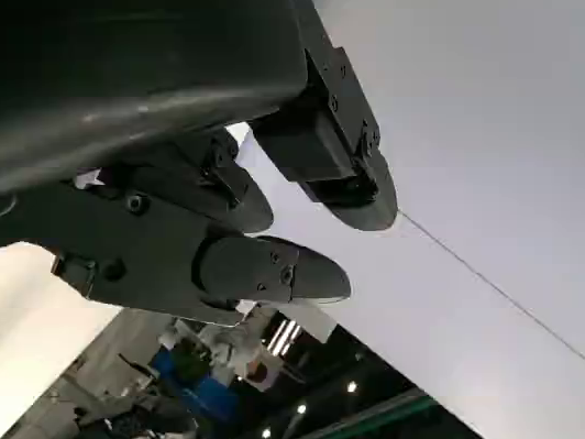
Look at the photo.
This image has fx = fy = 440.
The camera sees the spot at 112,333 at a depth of 367.8 centimetres.
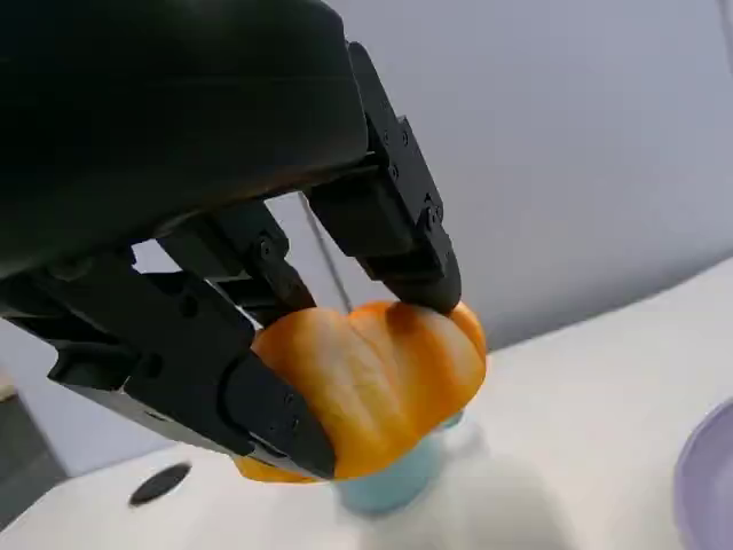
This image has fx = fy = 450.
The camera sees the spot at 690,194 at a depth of 43.7 centimetres.
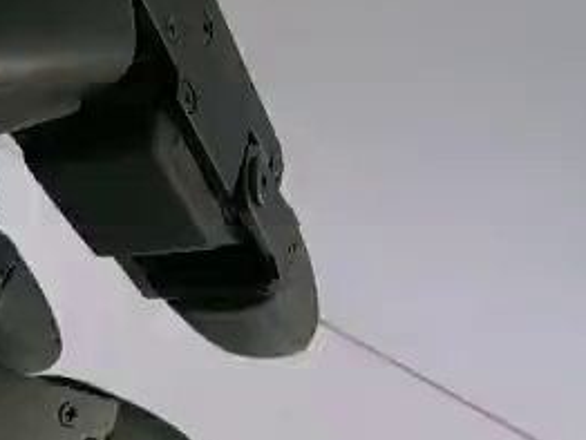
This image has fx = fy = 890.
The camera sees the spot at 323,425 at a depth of 77.2 centimetres.
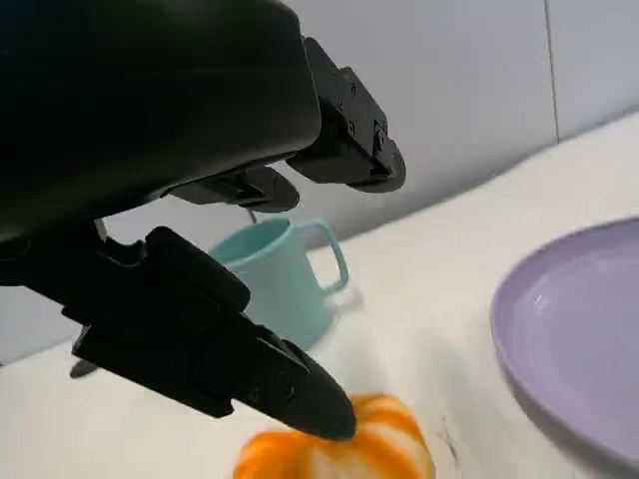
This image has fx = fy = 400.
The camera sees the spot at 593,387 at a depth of 20.8 centimetres.
